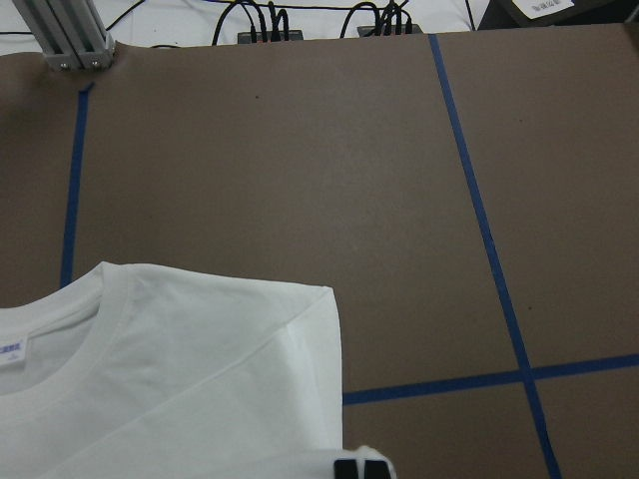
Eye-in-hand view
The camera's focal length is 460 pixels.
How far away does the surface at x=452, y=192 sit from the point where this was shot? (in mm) 474 mm, roughly.
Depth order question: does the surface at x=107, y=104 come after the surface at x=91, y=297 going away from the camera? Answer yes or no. Yes.
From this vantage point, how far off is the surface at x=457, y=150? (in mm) The surface at x=457, y=150 sits about 495 mm away.
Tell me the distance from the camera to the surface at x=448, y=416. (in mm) The depth is 384 mm.
